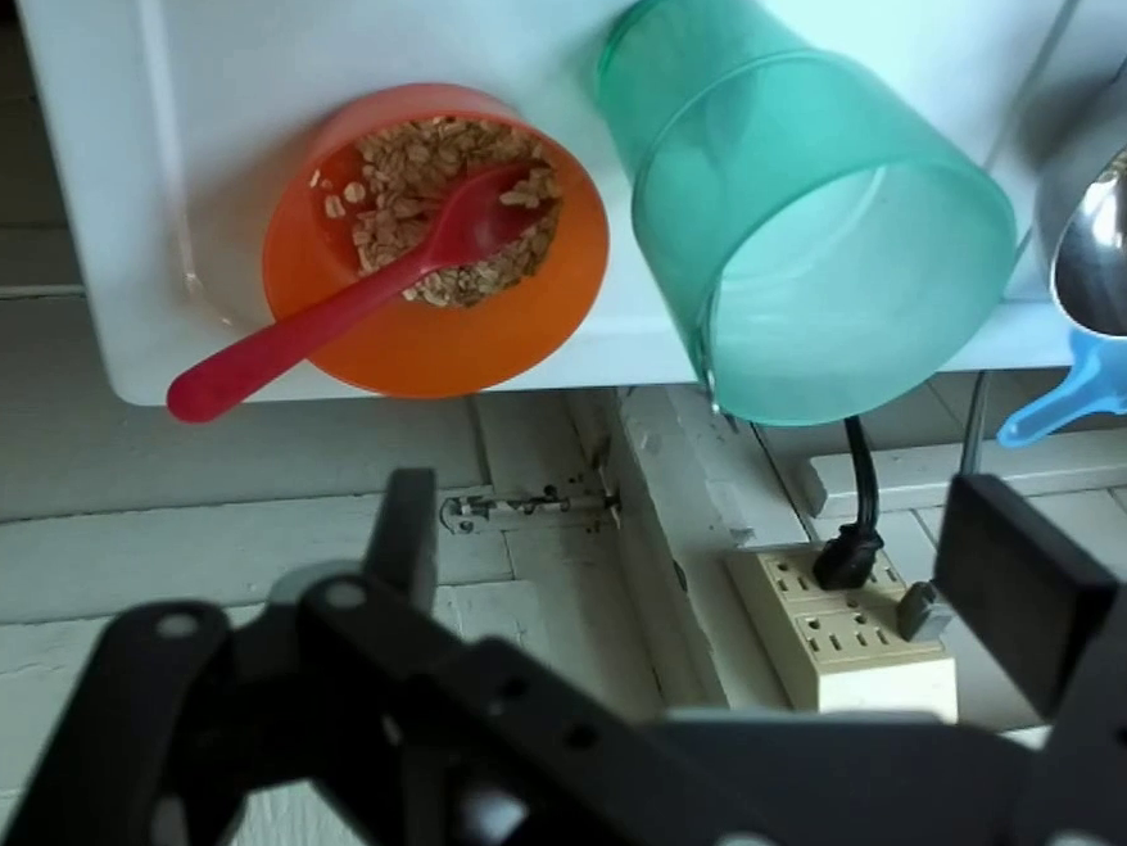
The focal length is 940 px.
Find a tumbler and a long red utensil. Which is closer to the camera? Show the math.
Tumbler: pixel (782, 179), depth ≈ 22.1 cm
Long red utensil: pixel (320, 321), depth ≈ 32.1 cm
Compare the depths: 22.1 < 32.1
Answer: tumbler
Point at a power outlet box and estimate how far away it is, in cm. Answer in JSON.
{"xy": [852, 634], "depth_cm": 49.7}
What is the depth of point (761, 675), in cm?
51.3
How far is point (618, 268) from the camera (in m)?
0.40
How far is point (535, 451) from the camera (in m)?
0.70
